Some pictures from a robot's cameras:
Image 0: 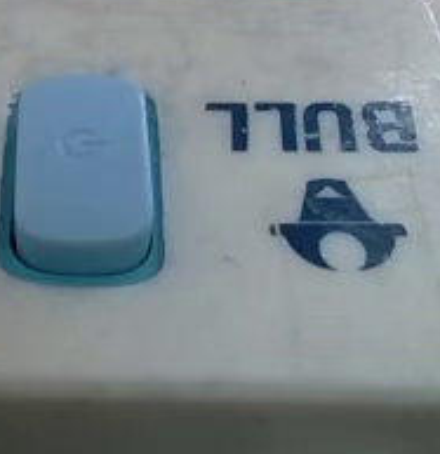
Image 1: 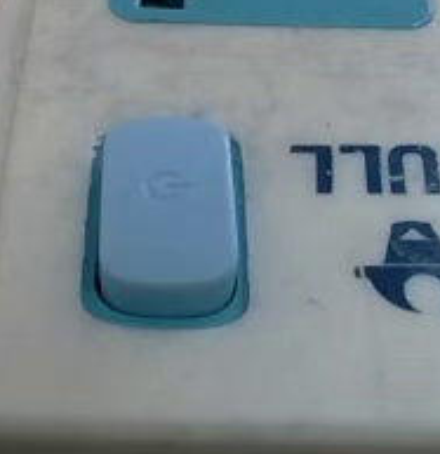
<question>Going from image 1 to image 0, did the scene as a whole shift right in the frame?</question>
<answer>no</answer>
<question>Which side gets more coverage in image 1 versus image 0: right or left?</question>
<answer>left</answer>
